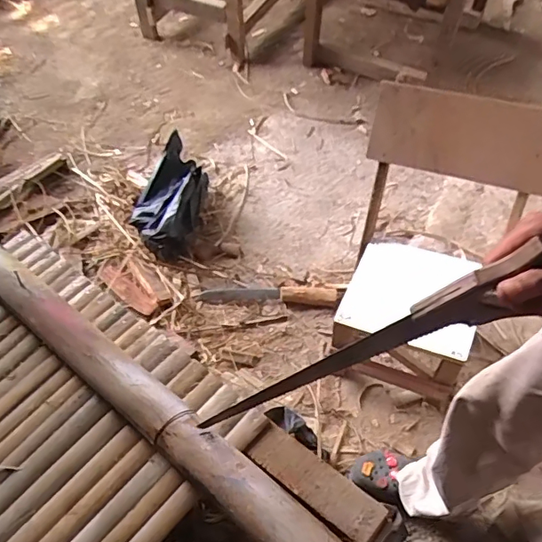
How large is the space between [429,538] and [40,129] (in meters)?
1.80

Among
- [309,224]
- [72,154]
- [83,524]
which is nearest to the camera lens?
[83,524]

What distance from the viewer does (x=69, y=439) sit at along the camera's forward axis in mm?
665

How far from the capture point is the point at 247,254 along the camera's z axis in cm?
151.3

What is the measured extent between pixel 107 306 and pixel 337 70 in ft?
5.12

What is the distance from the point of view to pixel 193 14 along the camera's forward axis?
86.82 inches

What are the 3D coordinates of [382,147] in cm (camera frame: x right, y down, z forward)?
(24.2, -25.7, 117.2)

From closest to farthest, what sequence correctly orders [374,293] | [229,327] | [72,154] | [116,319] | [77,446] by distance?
[77,446], [116,319], [374,293], [229,327], [72,154]

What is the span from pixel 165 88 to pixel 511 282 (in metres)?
1.87

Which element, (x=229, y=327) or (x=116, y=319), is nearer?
(x=116, y=319)

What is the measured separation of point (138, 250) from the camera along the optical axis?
4.912 ft

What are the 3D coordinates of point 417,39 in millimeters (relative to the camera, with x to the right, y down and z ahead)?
(555, -855, 2132)

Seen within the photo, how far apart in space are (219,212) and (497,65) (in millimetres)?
1220

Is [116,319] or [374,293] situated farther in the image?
[374,293]

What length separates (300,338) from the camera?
133.4cm

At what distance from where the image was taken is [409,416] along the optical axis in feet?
3.87

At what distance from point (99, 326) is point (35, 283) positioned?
11.1cm

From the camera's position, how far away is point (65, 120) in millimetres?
1934

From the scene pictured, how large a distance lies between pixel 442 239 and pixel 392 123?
1.608 feet

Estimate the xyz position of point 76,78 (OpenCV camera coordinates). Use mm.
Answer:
(-744, -709, 2075)

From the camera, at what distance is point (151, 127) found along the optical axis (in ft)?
6.26

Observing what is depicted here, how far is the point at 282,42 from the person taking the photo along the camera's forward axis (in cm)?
230.8

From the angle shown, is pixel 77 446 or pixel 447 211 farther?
pixel 447 211
